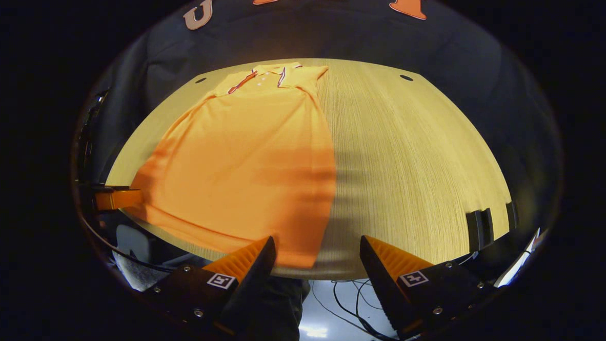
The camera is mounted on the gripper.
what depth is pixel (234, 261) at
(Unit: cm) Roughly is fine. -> 10 centimetres.
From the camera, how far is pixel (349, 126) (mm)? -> 249 millimetres.
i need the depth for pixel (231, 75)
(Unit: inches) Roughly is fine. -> 17 inches.
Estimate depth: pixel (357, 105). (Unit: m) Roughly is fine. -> 0.29 metres.
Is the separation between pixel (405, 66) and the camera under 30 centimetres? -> No.
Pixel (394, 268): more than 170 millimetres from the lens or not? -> No.
